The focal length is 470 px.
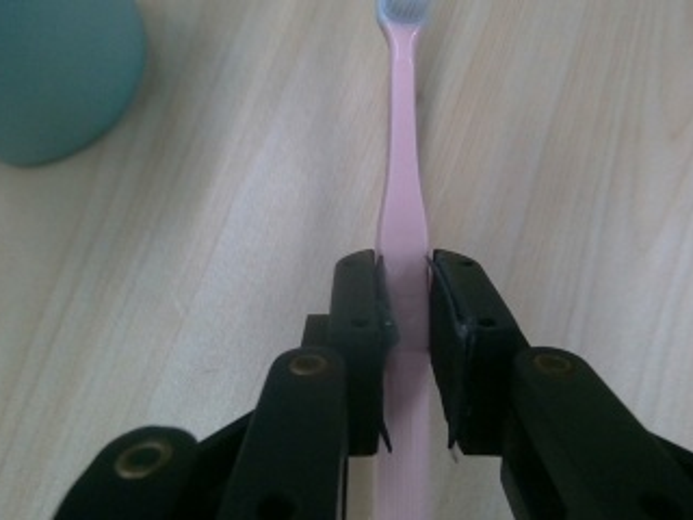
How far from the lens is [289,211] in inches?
5.36

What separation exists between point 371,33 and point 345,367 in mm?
116

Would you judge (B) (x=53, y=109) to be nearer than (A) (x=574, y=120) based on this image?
Yes

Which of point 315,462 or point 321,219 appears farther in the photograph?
point 321,219

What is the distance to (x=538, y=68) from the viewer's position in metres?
0.147

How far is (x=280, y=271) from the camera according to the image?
0.133 meters

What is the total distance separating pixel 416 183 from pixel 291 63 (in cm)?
6.5

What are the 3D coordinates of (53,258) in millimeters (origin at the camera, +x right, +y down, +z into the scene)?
(-82, 0, 132)

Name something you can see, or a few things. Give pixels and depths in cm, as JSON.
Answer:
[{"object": "teal ceramic mug", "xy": [16, 72], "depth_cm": 9.8}]

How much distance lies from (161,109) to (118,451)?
111mm

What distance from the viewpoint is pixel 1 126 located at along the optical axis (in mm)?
111

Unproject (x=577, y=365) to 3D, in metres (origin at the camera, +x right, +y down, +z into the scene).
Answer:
(0.035, 0.016, 0.069)

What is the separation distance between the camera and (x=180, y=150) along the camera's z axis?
0.453ft

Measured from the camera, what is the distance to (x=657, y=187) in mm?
141

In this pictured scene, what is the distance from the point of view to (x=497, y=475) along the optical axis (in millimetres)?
125

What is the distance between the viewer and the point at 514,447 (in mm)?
72

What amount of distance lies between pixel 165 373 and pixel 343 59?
0.106m

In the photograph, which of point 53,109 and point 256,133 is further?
point 256,133
